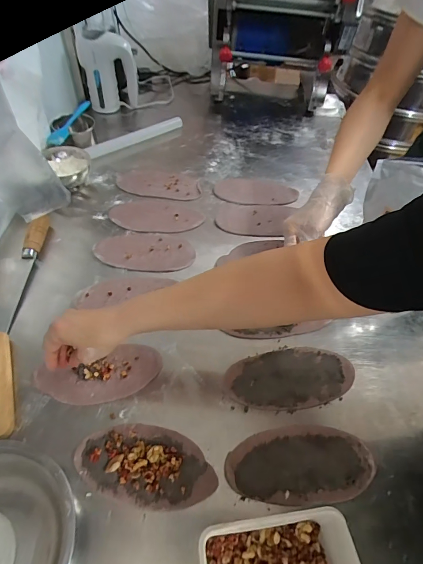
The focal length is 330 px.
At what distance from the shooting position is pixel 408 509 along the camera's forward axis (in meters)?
0.404

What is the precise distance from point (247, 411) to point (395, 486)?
0.656 feet

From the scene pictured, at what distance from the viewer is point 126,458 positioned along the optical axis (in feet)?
1.323

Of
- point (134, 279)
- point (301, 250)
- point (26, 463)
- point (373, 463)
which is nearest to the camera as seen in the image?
point (301, 250)

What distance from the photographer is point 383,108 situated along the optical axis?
0.580m

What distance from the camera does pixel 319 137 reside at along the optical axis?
3.138ft

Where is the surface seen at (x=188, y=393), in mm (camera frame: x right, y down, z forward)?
(-33, 159, 474)

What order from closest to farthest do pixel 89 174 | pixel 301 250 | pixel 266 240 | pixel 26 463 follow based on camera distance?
pixel 301 250 < pixel 26 463 < pixel 266 240 < pixel 89 174

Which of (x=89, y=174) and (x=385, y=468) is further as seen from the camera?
(x=89, y=174)

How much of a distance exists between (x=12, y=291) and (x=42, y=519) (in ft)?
1.116

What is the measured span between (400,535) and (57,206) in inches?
26.84

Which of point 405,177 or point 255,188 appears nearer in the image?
point 405,177

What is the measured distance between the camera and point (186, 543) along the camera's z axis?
0.371 m

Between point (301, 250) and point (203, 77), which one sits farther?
point (203, 77)

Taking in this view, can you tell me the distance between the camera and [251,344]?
1.712 ft

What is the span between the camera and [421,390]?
504 mm

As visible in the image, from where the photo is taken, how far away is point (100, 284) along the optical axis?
22.16 inches

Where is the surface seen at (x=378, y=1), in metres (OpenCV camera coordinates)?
(0.566, -0.952, 1.132)

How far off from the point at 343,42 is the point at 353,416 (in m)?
0.867

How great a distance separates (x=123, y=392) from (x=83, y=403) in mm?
53

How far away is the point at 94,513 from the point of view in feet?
1.235

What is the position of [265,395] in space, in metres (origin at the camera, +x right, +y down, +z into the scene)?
(0.077, 0.161, 0.474)

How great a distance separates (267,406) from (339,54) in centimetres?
91.1
